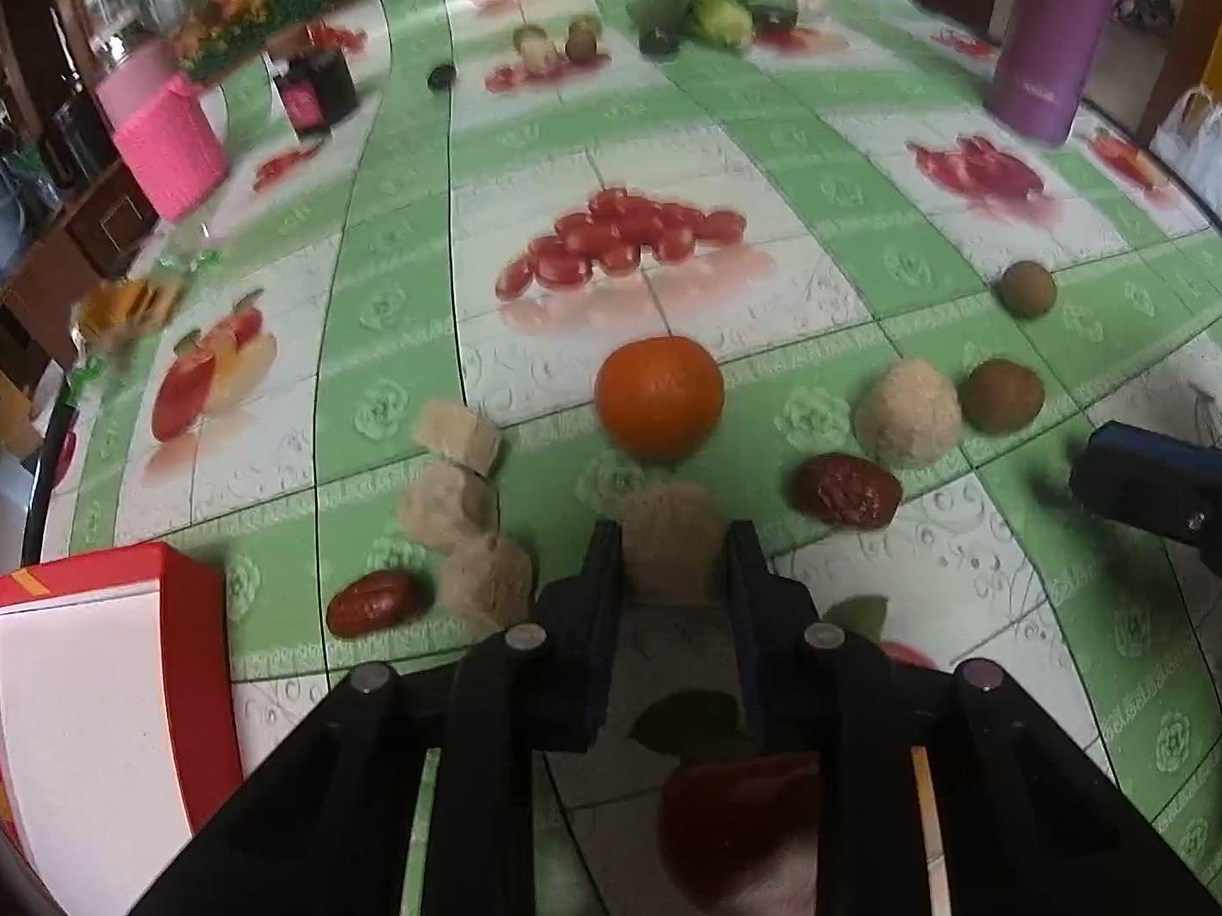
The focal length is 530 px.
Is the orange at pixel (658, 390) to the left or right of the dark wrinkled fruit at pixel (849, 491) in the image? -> Left
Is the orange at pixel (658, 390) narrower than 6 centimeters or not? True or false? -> True
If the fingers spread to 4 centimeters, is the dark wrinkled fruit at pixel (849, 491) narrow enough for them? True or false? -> True
